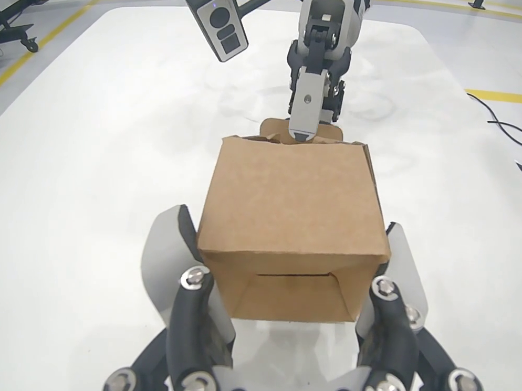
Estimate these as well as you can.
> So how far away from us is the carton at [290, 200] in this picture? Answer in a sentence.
The camera sees the carton at [290, 200] at a depth of 116 millimeters.
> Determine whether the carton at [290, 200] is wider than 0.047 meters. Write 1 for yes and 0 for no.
1
